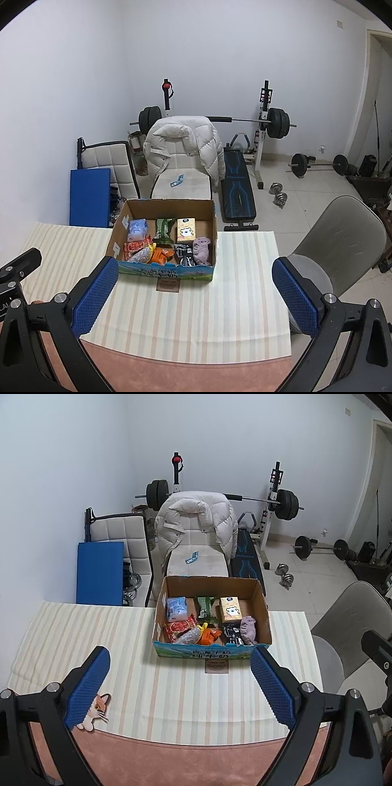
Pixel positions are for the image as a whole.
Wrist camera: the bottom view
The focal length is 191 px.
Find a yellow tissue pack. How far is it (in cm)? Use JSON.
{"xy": [231, 612], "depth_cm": 61.0}
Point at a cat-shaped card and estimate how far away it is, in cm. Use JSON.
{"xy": [95, 712], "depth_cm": 45.2}
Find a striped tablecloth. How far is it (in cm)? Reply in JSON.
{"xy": [70, 632], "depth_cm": 64.4}
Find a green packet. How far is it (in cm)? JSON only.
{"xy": [205, 607], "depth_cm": 63.1}
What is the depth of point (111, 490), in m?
1.311
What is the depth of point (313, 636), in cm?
88.4
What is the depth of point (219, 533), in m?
1.295
